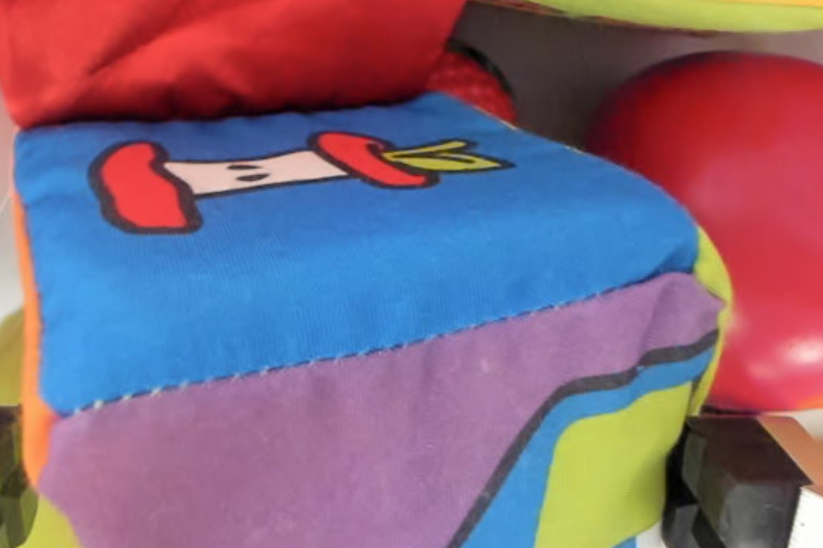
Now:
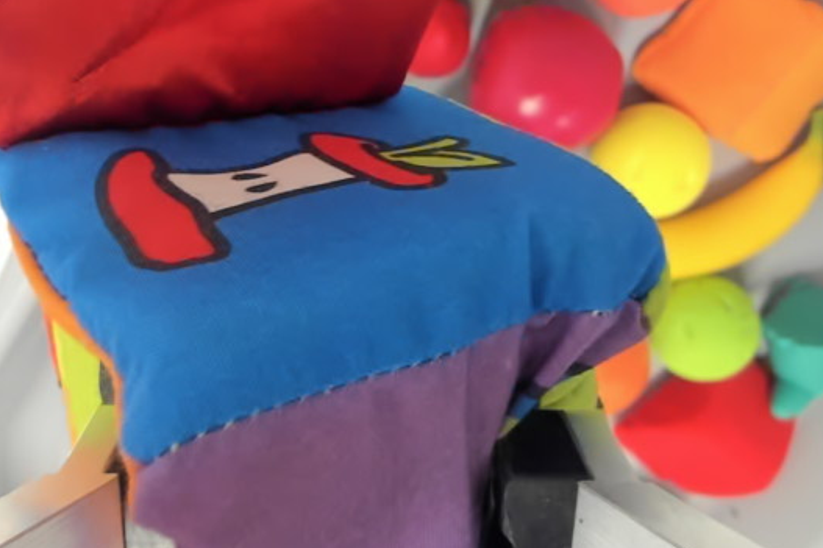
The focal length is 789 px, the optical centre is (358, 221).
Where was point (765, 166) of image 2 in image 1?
out of view
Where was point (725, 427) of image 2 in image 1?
out of view
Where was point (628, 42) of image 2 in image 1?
out of view
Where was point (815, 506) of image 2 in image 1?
out of view
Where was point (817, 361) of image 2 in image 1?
out of view
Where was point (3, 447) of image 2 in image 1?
out of view
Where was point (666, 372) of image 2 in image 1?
out of view
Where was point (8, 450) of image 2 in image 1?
out of view
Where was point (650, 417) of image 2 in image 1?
out of view
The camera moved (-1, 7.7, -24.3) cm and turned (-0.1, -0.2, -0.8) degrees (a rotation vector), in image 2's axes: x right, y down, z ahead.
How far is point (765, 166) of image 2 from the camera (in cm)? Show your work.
Same point in image 1: out of view, so can't triangulate
Depth ~ 46.7 cm
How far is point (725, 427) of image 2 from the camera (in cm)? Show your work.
Same point in image 1: out of view, so can't triangulate
Depth ~ 46.7 cm
